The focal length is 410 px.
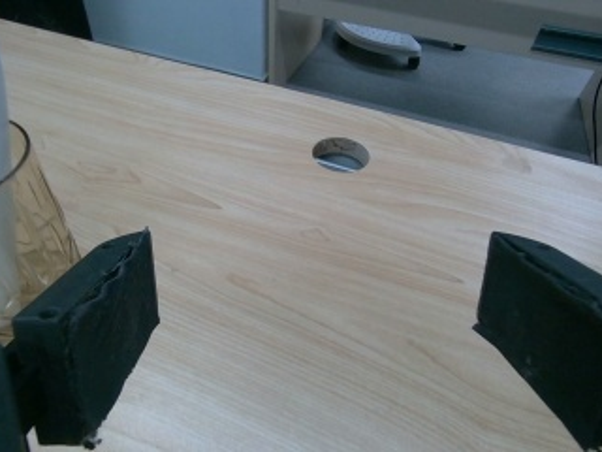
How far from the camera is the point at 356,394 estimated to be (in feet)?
0.708

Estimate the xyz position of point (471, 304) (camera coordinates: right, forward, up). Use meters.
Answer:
(0.106, 0.260, -0.049)

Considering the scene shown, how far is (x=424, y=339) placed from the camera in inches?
9.47

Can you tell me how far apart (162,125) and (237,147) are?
3.07 inches

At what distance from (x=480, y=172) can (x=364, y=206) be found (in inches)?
4.56

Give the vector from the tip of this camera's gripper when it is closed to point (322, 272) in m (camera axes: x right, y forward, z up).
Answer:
(0.010, 0.157, -0.024)

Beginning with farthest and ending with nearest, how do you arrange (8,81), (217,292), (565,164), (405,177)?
1. (8,81)
2. (565,164)
3. (405,177)
4. (217,292)

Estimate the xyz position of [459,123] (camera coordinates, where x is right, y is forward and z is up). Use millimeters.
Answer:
(567, 1486, 368)

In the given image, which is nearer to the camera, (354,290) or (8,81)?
(354,290)

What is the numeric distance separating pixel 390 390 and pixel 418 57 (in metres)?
1.743

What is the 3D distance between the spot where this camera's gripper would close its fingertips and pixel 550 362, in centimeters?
5.8

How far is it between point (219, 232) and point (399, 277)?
0.416ft

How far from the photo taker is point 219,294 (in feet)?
0.826

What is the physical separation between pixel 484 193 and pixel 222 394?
0.252m

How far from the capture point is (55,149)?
337 millimetres

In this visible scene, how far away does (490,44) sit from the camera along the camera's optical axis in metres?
1.183

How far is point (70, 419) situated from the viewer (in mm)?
62

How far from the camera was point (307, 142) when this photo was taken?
0.367m

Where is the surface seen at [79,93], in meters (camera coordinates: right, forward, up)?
(-0.222, 0.398, 0.133)

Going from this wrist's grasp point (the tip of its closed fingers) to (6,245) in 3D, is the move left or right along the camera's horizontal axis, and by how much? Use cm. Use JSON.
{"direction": "left", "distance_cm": 13.7}

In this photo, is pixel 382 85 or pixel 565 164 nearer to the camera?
pixel 565 164

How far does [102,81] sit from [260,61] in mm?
1098

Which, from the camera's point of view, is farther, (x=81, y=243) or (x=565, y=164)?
(x=565, y=164)

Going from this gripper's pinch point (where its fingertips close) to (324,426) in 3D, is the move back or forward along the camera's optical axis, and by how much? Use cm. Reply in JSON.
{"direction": "forward", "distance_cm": 9.1}

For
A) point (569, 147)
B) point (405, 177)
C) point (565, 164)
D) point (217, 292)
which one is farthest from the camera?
point (569, 147)

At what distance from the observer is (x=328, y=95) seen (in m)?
1.563

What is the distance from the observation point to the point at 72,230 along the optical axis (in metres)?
0.279
